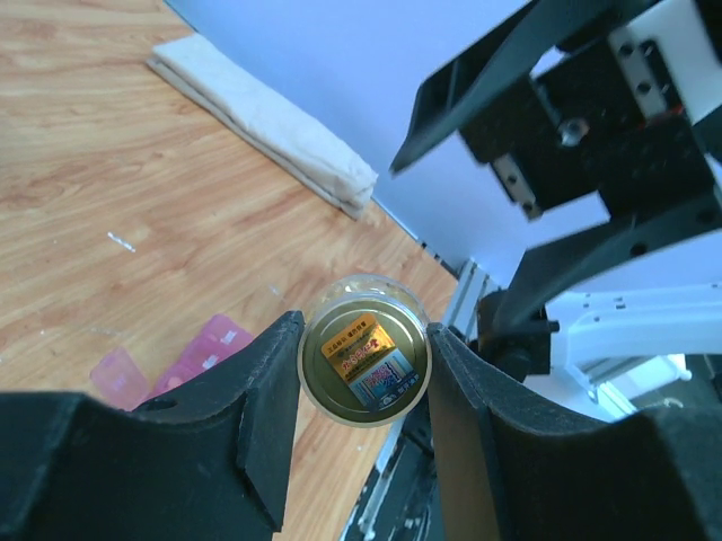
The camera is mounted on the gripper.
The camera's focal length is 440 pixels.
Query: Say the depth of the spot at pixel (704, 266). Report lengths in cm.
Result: 64.1
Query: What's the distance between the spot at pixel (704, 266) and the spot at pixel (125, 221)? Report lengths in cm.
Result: 75.6
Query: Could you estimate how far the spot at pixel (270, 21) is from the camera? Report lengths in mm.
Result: 725
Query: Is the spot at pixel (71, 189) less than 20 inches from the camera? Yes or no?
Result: Yes.
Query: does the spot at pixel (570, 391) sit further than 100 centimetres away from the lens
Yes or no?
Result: No.
